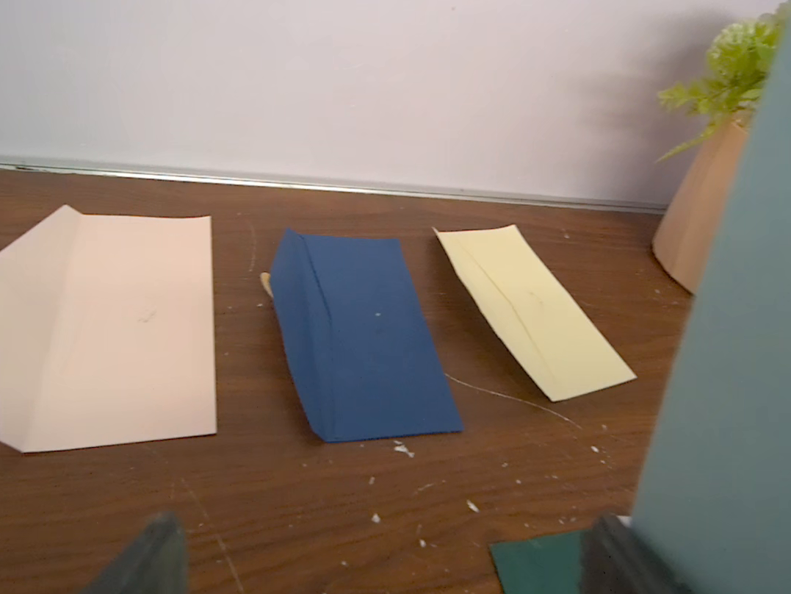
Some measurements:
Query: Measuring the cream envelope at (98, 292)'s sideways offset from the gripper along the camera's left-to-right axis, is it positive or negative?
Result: Negative
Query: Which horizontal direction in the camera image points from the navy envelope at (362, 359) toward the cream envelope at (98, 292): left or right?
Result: Left
